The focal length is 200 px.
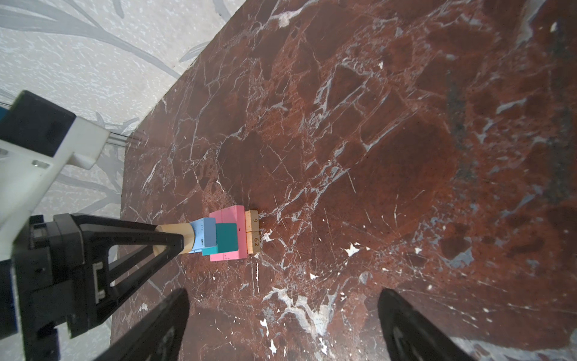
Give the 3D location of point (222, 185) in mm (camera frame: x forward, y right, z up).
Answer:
(325, -94, -5)

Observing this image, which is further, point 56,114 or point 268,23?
point 268,23

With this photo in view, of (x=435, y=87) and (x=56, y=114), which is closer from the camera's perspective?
(x=56, y=114)

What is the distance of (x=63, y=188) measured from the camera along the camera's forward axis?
607 mm

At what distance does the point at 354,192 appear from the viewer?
19.4 cm

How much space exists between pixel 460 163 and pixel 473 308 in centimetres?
9.2

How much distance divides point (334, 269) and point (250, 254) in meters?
0.12

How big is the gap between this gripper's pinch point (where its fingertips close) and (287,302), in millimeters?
150

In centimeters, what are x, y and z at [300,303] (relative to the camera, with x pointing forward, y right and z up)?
(21.4, 2.1, -12.0)

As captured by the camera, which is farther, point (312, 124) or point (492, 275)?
point (312, 124)

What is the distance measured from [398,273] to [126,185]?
0.73 meters

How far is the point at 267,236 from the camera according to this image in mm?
254

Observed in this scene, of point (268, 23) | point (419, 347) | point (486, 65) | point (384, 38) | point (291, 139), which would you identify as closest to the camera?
point (419, 347)

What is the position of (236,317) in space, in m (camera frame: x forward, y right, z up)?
(0.268, -0.059, -0.167)

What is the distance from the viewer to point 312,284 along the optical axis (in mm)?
208

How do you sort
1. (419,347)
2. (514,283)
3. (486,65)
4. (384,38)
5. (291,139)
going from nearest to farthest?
(419,347)
(514,283)
(486,65)
(384,38)
(291,139)

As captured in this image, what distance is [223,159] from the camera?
0.33m

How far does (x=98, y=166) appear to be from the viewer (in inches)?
26.81

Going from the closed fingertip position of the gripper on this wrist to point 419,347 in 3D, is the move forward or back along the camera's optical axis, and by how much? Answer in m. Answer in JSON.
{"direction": "back", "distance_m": 0.027}

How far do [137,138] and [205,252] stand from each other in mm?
566

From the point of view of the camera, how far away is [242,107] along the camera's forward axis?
1.040 feet

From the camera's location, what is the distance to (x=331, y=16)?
0.775 ft

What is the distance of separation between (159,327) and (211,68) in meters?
0.42

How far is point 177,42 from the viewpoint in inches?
17.48

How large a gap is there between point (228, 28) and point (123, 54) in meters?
0.27

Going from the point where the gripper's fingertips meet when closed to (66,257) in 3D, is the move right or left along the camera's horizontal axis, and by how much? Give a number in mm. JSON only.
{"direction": "left", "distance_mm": 134}

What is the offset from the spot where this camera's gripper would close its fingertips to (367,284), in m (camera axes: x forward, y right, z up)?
(0.083, 0.076, -0.033)
